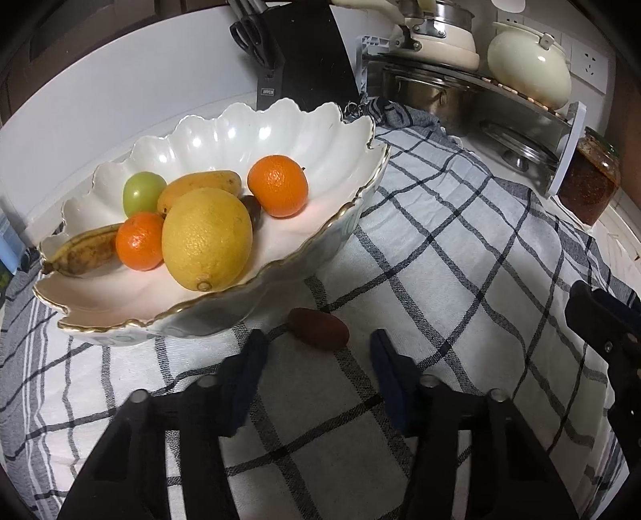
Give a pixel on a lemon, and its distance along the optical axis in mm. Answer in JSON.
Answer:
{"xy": [206, 237], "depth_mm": 110}

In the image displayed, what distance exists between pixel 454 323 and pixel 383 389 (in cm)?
7.3

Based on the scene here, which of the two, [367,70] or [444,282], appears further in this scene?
[367,70]

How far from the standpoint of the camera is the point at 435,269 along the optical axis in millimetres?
159

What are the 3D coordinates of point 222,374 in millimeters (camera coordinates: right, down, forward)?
(-35, 38, 81)

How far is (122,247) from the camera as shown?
0.133 meters

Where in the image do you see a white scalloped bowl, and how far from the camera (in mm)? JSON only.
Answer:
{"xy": [280, 132], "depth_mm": 233}

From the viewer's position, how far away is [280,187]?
15.6 centimetres

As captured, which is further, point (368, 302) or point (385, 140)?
point (385, 140)

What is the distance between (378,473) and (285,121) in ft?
0.988

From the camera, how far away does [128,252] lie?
134 mm

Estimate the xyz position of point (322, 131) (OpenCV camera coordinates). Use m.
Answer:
(0.005, -0.134, 0.208)

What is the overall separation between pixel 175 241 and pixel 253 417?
98 mm

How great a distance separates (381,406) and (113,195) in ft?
0.984

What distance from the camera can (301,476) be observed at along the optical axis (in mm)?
84

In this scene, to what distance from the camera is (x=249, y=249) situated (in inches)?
5.22

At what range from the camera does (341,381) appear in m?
0.116

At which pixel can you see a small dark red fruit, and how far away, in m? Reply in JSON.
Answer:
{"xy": [318, 327], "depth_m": 0.120}

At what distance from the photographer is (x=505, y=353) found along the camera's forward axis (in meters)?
0.114

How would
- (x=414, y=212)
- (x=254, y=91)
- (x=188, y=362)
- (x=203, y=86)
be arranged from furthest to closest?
(x=254, y=91)
(x=203, y=86)
(x=414, y=212)
(x=188, y=362)
